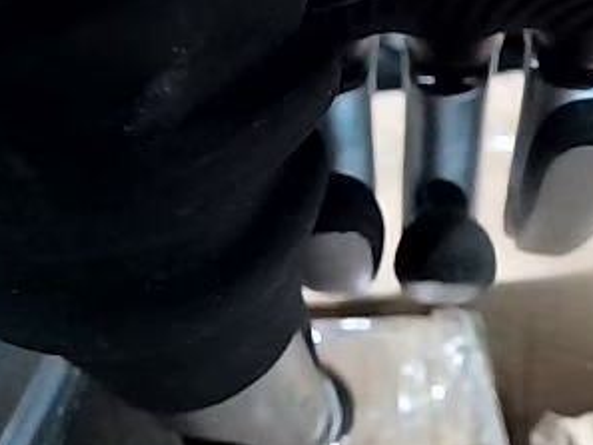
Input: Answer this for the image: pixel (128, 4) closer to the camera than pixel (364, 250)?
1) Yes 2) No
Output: 1
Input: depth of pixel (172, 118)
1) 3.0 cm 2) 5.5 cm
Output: 2
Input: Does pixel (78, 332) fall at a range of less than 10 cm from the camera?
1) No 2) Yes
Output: 2
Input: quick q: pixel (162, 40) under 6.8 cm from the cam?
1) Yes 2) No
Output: 1
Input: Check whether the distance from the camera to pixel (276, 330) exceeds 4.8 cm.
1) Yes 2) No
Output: 1
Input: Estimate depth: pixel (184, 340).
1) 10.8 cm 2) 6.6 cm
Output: 2
